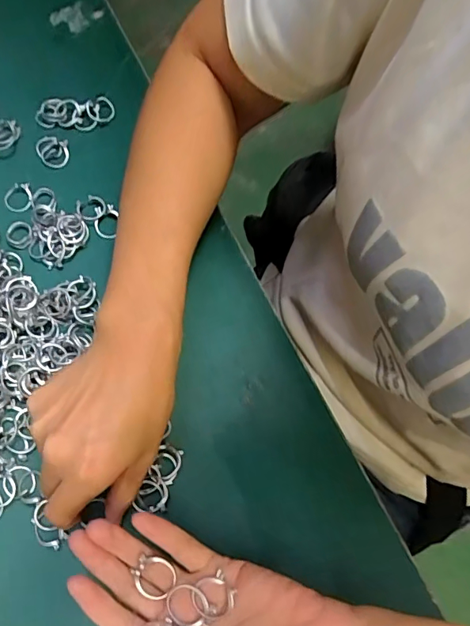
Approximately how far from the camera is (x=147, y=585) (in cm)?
21.1

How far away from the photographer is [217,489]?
0.285 metres

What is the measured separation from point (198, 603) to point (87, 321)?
0.198 meters

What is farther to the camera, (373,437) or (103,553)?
(373,437)

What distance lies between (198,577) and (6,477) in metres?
0.141

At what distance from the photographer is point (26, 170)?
1.233 feet

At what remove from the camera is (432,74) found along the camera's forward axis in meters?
0.233

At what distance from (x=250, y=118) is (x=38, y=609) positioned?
0.353m

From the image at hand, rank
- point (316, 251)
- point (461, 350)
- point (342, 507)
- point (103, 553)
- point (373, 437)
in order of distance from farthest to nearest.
1. point (316, 251)
2. point (373, 437)
3. point (342, 507)
4. point (461, 350)
5. point (103, 553)

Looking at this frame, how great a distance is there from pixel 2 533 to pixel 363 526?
0.227 meters

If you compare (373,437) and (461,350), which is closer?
(461,350)

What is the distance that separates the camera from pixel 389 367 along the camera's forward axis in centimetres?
29.7

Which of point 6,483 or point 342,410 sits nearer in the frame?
point 6,483

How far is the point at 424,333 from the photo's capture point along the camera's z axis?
0.251 m

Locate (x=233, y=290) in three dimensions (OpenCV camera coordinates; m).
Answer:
(-0.005, -0.010, 0.354)

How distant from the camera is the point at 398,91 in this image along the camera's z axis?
0.806ft

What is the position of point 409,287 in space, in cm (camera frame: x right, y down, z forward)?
(7.9, -0.6, 25.0)

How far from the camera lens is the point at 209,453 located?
29.5 centimetres

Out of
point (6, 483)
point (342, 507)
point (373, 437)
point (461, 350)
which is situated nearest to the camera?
point (461, 350)

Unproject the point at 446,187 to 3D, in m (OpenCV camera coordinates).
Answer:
(0.084, -0.046, 0.232)

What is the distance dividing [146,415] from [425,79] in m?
0.187

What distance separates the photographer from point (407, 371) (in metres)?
0.273

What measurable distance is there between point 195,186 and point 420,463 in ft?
0.836
